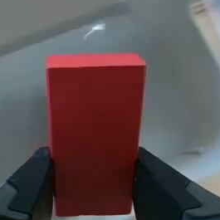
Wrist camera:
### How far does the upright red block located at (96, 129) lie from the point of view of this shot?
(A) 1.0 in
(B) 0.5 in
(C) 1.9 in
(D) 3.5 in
(D)

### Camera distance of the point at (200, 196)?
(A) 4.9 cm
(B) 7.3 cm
(B)

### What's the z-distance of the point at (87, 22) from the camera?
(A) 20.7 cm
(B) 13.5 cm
(A)

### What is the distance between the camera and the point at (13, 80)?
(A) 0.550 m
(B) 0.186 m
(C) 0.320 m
(B)

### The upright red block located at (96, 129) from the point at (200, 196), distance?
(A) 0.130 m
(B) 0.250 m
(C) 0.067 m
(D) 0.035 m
(D)

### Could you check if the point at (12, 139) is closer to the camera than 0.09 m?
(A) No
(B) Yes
(A)

